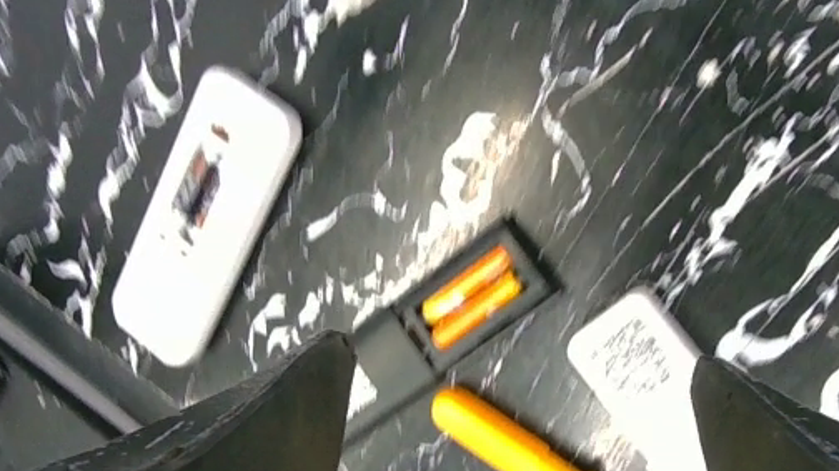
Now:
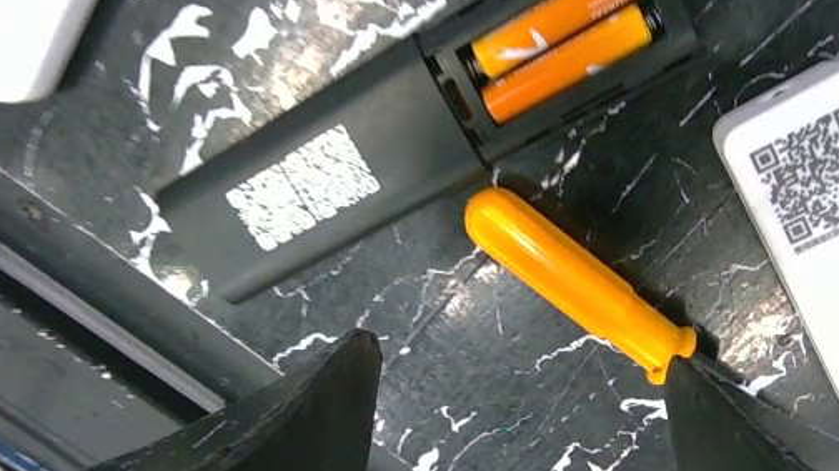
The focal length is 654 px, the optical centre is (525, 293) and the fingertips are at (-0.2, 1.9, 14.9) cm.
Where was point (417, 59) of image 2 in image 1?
[391, 317]
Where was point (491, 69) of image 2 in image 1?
[434, 316]
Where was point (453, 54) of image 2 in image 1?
[412, 310]
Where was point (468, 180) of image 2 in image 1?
[432, 384]
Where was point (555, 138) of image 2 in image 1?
[481, 354]
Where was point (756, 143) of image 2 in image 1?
[586, 347]
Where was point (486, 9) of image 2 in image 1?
[428, 286]
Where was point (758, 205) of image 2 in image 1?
[596, 386]
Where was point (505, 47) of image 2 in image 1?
[441, 302]
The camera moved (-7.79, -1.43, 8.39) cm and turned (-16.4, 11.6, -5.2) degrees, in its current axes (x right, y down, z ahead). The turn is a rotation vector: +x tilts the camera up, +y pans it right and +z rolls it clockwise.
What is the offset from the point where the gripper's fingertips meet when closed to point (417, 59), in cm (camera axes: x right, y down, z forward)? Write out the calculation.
In image 1: (391, 317)
Lens distortion: small
With the camera's turn undone = (391, 317) rotated by (16.4, -11.6, 5.2) degrees = (244, 101)
Disparity in x = 244 - 417 = -173 px
Pixels from centre = 244 - 525 = -281 px
Depth = (focal length · move right - pixels from centre · move ahead) / disparity = (654 · (-7.79) - (-281) · 8.39) / (-173) = (-5094.66 - (-2357.59)) / (-173) = -2737.07 / (-173) = 15.8 cm
Right of the camera = (x - centre x) · depth / focal length = (417 - 525) · 15.8 / 654 = -2.6 cm
Down from the camera = (y - centre y) · depth / focal length = (59 - 293) · 15.8 / 654 = -5.7 cm
From the fingertips = (right, down, depth) - fingertips = (-2.6, -5.7, 15.8) - (-0.2, 1.9, 14.9) = (-2.4, -7.6, 0.9) cm
Is that point where the fingertips would close? no
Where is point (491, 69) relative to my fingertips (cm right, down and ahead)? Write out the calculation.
In image 1: (434, 316)
Lens distortion: small
With the camera's turn undone = (434, 316) rotated by (16.4, -11.6, 5.2) degrees = (294, 105)
Disparity in x = 294 - 491 = -197 px
Pixels from centre = 294 - 525 = -231 px
Depth = (focal length · move right - pixels from centre · move ahead) / disparity = (654 · (-7.79) - (-231) · 8.39) / (-197) = (-5094.66 - (-1938.09)) / (-197) = -3156.57 / (-197) = 16.0 cm
Right of the camera = (x - centre x) · depth / focal length = (491 - 525) · 16.0 / 654 = -0.8 cm
Down from the camera = (y - centre y) · depth / focal length = (69 - 293) · 16.0 / 654 = -5.5 cm
From the fingertips = (right, down, depth) - fingertips = (-0.8, -5.5, 16.0) - (-0.2, 1.9, 14.9) = (-0.6, -7.4, 1.1) cm
Is that point where the fingertips would close? no
